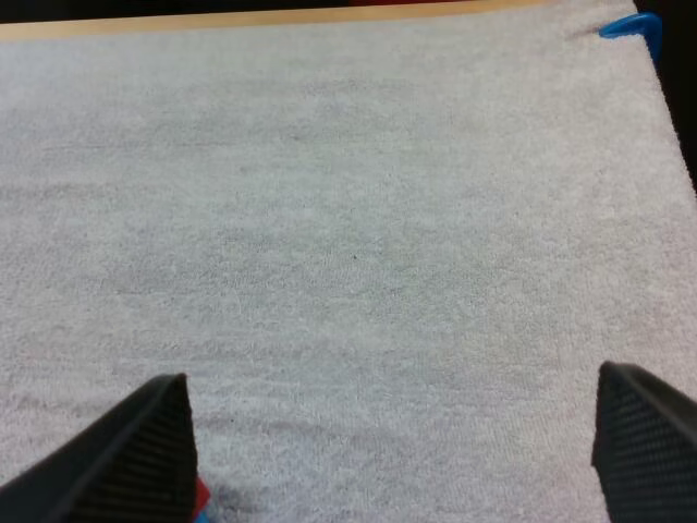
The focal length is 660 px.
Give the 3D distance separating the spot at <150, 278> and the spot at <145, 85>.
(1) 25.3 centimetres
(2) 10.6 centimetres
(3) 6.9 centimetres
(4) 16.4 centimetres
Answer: 1
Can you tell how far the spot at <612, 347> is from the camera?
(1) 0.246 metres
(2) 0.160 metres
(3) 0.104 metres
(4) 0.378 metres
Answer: 4
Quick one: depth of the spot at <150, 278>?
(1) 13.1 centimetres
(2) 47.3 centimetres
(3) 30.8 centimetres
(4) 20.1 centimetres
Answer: 2
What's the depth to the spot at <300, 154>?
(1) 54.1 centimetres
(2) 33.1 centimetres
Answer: 1
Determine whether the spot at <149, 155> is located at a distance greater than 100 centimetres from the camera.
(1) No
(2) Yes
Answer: 1
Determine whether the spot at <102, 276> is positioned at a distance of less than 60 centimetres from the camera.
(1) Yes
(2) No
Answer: 1
